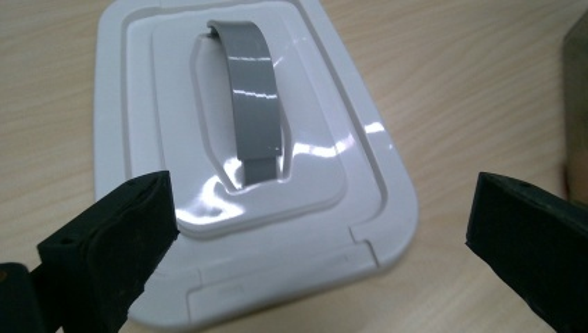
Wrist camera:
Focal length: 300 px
For this photo, is the point at (129, 126) or the point at (258, 312) closer to the camera? Answer in JSON.
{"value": "point at (258, 312)"}
What's the straight distance from the point at (204, 92) over to the point at (258, 312) in mm? No need to be exact. Answer in JSON.
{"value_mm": 136}
Which is more close to camera, the point at (226, 169) or the point at (204, 92)? Answer in JSON.
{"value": "point at (226, 169)"}
I need to know which of the point at (88, 132) and the point at (420, 318) is farther from the camera. Answer in JSON.
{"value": "point at (88, 132)"}
If I'm looking through this camera, how far away is the point at (326, 168) in mm? No need to be exact. Answer in JSON.
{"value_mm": 177}
Work out how far the point at (88, 132) is from the point at (420, 318). In mm, please. No need to be exact. Answer in JSON.
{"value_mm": 219}
